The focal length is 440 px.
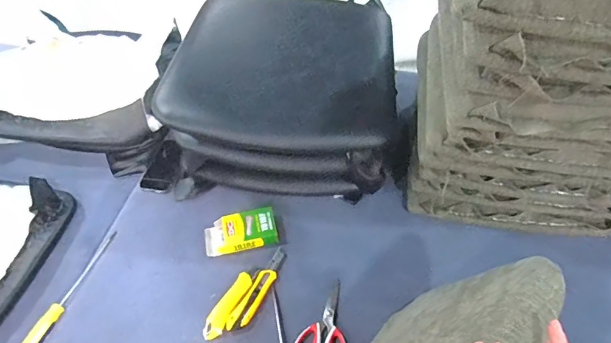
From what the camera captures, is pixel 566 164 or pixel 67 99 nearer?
pixel 566 164

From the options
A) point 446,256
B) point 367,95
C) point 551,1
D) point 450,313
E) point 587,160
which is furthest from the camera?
point 367,95

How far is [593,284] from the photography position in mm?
865

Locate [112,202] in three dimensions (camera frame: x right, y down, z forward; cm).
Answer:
(-48.1, 7.8, 110.1)

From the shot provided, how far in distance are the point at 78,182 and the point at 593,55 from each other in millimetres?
1153

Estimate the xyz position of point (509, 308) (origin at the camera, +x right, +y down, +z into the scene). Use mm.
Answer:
(219, 147, 462)

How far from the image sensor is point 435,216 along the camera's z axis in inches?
36.56

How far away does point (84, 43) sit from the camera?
1.376m

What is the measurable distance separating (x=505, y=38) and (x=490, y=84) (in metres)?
0.091

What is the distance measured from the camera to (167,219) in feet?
3.450

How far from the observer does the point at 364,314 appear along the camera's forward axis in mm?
851

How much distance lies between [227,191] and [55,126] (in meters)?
0.506

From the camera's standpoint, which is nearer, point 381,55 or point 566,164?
point 566,164

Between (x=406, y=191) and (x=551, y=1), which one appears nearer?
(x=551, y=1)

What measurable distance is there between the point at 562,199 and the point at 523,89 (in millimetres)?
401

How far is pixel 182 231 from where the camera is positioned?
1.028m

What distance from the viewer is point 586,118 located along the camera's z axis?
2.107 feet

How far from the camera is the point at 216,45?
0.984 meters

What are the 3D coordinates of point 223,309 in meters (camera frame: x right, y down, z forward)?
(-0.164, 0.277, 0.882)

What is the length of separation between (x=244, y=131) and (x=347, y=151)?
0.220 metres

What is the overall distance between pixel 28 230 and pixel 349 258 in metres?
0.740

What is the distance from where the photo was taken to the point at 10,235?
3.355ft

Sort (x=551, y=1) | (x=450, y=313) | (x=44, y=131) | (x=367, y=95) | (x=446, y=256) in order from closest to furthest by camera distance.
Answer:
(x=551, y=1) < (x=450, y=313) < (x=446, y=256) < (x=367, y=95) < (x=44, y=131)
